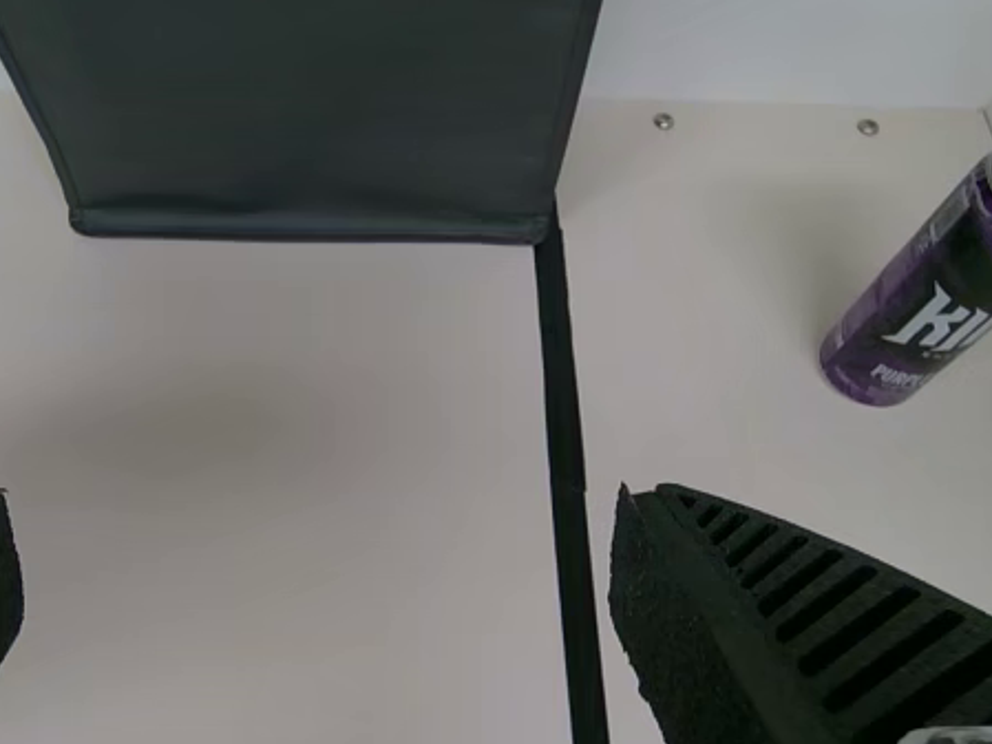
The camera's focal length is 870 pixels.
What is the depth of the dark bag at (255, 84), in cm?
44.3
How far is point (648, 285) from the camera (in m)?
0.528
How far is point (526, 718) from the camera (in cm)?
41.9
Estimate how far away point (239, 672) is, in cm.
42.6
